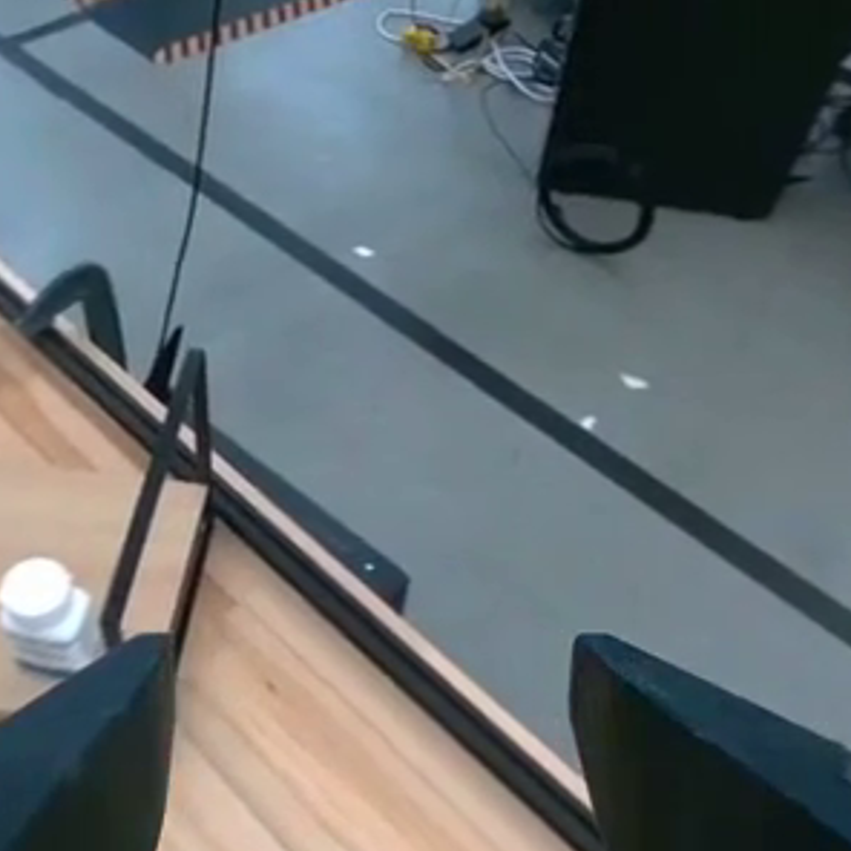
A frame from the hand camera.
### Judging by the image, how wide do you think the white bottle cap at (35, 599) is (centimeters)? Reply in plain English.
Side to side, the width of the white bottle cap at (35, 599) is about 4.2 cm.

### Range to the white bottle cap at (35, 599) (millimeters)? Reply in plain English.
The distance from the camera to the white bottle cap at (35, 599) is 531 mm.

